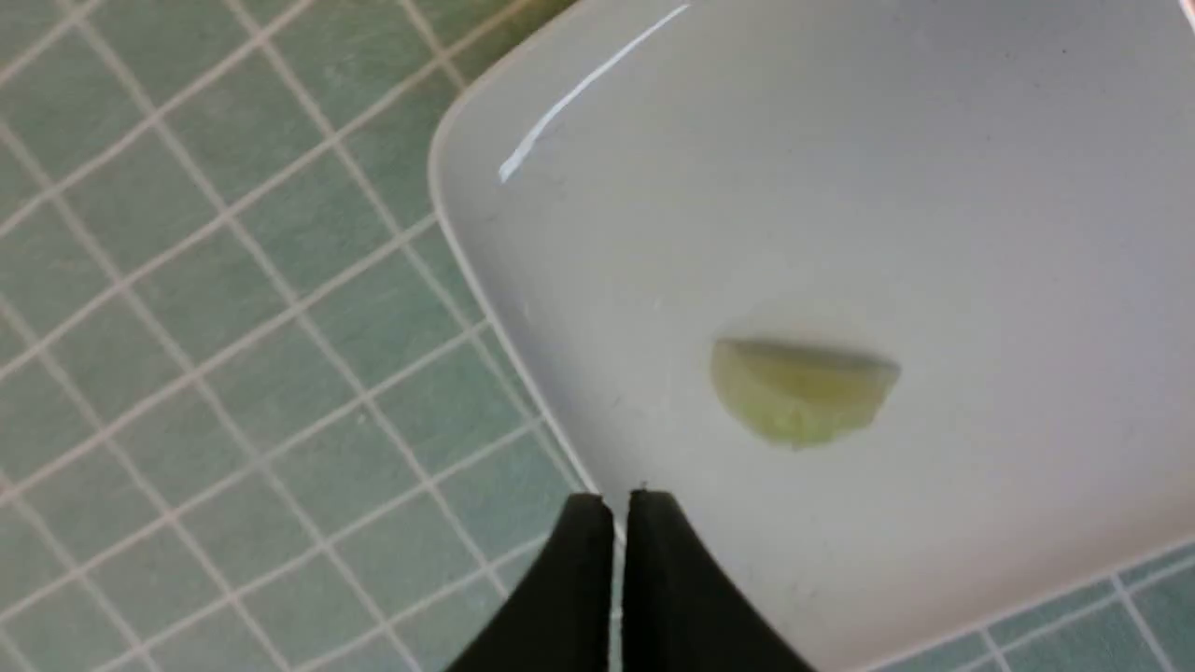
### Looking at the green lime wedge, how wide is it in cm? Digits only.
3.4

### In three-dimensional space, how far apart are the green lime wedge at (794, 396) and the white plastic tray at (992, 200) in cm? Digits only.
8.6

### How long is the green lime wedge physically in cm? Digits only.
5.5

